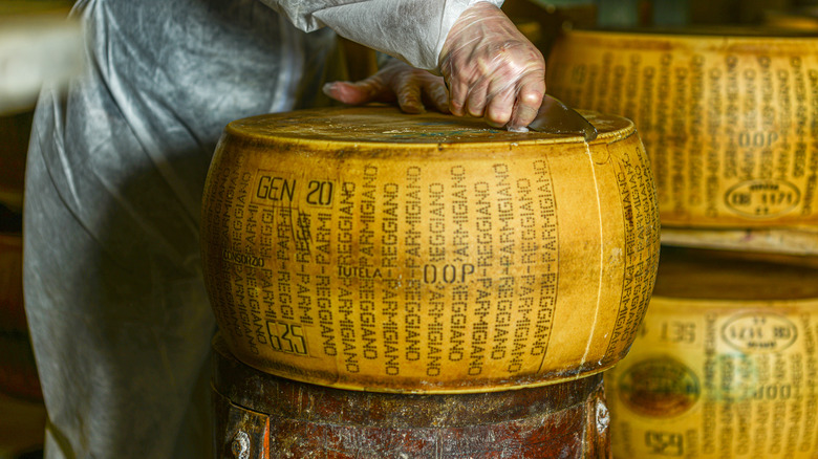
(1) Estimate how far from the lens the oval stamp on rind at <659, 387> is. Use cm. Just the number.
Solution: 171.2
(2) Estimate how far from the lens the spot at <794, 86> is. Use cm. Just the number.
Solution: 163.2
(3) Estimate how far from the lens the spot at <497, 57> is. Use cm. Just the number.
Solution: 115.5
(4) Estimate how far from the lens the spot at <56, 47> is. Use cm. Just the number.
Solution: 148.6
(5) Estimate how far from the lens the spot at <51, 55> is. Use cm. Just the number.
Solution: 148.3
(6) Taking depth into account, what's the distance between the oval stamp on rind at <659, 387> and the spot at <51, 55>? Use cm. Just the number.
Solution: 80.4
